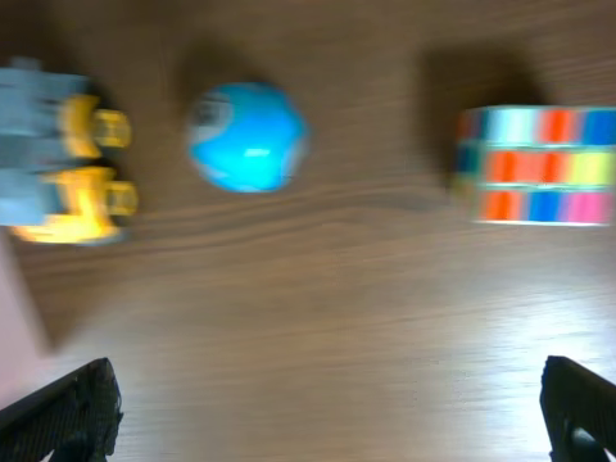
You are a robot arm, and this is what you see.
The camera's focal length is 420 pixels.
1. which of point column 585, row 213 and point column 546, row 28 does the camera see from farther away
point column 546, row 28
2. From the camera, how far is point column 522, row 417?
around 286 millimetres
3. Please report the distance between the lens and point column 126, row 239.
around 290 millimetres
4. Guess how far point column 188, row 275 is from the lens.
around 290 millimetres
